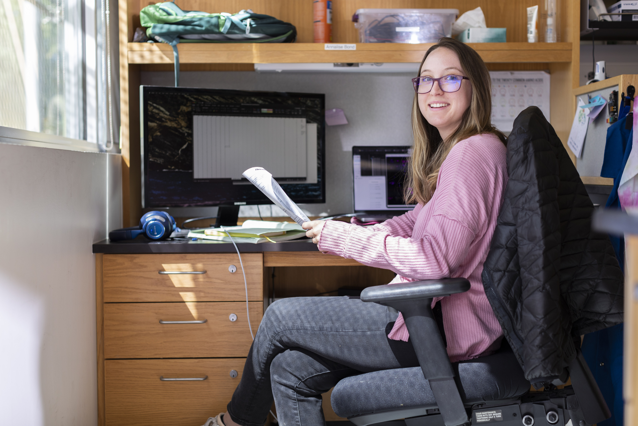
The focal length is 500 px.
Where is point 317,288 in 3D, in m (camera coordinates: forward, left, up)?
(2.13, 0.01, -0.32)

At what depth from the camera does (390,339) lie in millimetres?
1061

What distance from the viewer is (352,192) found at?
2.04 m

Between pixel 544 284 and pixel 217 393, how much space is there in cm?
111

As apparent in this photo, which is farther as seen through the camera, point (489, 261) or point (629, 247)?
point (489, 261)

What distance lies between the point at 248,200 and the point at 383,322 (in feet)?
3.01

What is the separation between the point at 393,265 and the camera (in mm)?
989

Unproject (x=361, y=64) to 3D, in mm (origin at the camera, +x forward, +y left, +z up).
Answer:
(1890, -160, 558)

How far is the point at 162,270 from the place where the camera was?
1.55m

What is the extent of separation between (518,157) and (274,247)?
85 cm

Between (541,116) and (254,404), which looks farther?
(254,404)

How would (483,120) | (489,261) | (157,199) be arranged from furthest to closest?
(157,199), (483,120), (489,261)

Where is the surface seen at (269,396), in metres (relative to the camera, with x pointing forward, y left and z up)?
(1.27, 0.13, -0.46)

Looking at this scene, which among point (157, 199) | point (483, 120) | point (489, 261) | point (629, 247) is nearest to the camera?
point (629, 247)

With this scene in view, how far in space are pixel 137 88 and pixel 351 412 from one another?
5.00 ft

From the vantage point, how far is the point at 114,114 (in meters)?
1.81

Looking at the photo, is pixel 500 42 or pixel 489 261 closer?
pixel 489 261

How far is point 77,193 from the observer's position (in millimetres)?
1457

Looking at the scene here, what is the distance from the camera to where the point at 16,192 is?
1.14m

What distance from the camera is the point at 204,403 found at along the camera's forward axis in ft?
5.17

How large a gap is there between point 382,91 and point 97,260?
4.19ft

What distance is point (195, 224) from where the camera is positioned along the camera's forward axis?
2043mm

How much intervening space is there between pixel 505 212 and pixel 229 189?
3.86 feet
